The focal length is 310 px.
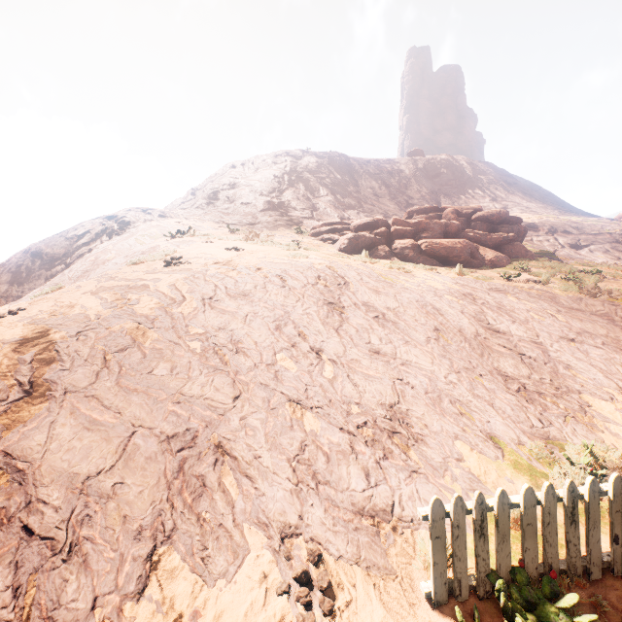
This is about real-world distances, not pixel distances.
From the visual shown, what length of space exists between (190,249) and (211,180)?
88.7 feet

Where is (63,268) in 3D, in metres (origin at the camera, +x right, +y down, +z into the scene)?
(-15.27, -2.61, 19.20)

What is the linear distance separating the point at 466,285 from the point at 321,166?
31.6 metres

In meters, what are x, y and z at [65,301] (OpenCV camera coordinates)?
(-5.19, -0.20, 6.58)

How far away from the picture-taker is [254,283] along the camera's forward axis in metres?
7.93

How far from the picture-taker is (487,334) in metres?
8.31

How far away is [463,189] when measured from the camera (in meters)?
52.0

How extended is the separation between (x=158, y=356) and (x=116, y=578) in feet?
9.82

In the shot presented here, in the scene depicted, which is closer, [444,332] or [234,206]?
[444,332]

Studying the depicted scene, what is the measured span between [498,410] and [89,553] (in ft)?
21.1

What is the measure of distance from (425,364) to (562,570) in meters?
3.78

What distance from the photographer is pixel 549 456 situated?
5.21 meters

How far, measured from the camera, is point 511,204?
159ft

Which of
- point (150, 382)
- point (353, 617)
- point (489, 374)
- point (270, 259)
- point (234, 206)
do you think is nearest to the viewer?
point (353, 617)

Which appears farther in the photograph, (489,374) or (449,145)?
(449,145)

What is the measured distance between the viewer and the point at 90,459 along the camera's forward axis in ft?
11.4

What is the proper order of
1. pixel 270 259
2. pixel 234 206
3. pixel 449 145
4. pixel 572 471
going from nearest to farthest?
pixel 572 471, pixel 270 259, pixel 234 206, pixel 449 145

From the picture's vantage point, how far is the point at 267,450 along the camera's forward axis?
4082 millimetres

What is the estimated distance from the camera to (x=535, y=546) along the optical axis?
10.00 ft

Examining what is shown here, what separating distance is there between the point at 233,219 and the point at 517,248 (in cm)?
2062

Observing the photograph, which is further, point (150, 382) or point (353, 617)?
point (150, 382)

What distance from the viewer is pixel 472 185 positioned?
52.8 meters

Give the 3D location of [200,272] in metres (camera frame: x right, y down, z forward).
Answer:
(-2.93, -1.02, 8.27)
